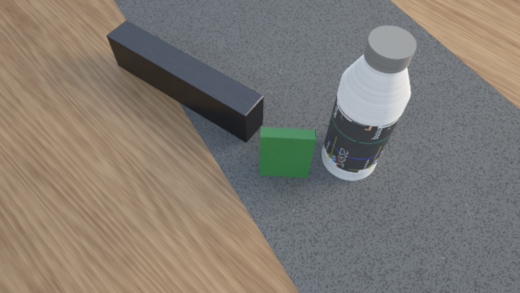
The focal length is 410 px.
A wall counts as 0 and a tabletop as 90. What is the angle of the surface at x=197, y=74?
90 deg
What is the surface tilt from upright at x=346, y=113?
1 deg
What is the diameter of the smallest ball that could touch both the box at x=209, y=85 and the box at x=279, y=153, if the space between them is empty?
2.7 cm
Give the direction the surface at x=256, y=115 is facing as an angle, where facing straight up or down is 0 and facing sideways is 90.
90 deg
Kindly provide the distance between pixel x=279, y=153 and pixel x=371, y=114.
8.3 cm
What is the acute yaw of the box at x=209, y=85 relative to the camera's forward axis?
56 deg
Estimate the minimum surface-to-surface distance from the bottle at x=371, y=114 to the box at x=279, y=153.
1.6 cm
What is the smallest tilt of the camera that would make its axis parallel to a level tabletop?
57 deg
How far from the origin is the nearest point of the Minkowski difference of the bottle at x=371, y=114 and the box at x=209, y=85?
6.1 cm
